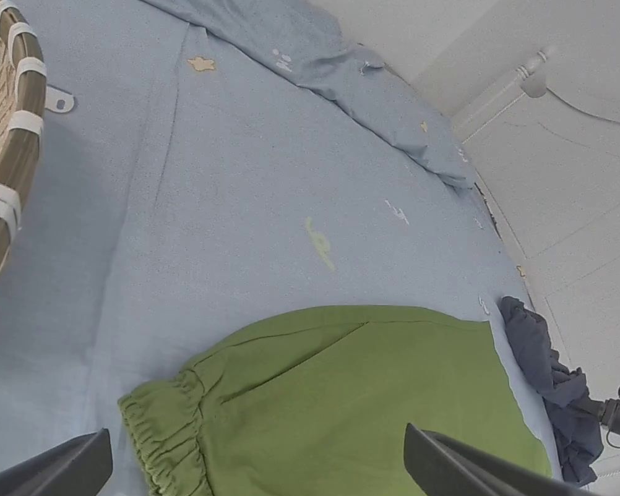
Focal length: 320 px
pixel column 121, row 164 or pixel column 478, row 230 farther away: pixel column 478, row 230
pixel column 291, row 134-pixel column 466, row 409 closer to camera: pixel column 466, row 409
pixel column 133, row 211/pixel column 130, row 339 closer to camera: pixel column 130, row 339
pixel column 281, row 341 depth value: 17.3 centimeters
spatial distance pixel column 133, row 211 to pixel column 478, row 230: 82.8 centimeters
